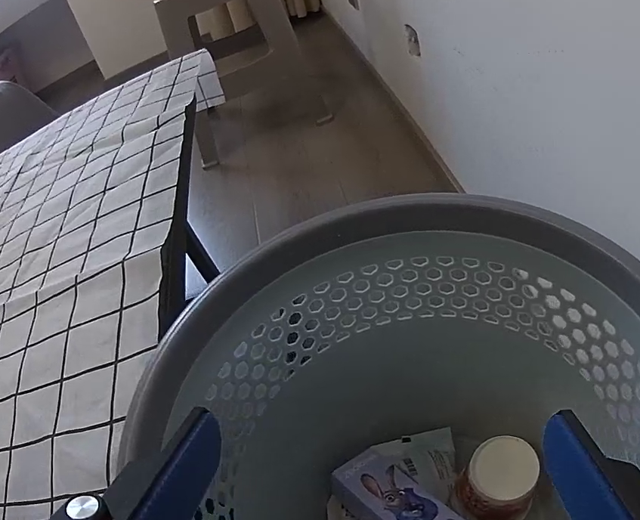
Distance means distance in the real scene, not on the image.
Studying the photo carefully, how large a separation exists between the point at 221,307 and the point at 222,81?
997 mm

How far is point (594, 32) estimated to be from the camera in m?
0.302

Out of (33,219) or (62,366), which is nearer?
(62,366)

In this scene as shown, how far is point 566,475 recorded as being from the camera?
0.085 meters

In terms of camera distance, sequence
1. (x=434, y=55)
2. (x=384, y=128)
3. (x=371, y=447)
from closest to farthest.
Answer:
(x=371, y=447)
(x=434, y=55)
(x=384, y=128)

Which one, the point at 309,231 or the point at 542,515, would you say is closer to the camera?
the point at 309,231

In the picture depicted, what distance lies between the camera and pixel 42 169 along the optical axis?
0.488m

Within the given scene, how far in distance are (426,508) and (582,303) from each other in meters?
0.190

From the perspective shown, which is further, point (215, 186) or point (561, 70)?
point (215, 186)

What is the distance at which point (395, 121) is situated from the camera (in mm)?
1104

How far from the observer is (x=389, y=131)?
1081 mm

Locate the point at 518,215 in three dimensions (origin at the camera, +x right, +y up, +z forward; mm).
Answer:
(97, 23, 213)

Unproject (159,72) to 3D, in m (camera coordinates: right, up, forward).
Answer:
(-0.223, 0.254, 0.570)

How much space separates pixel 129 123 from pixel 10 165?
253 mm

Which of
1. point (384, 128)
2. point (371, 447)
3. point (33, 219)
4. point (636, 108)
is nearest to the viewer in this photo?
point (636, 108)

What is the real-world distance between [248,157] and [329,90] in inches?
13.14

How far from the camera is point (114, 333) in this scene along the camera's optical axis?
0.867 feet

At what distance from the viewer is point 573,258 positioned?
201 millimetres

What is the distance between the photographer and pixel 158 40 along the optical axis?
1886 millimetres

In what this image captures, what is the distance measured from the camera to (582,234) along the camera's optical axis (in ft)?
0.634

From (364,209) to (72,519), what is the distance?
203 mm

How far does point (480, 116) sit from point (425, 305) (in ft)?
1.439

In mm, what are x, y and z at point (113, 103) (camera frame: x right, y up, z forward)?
(-276, 206, 546)
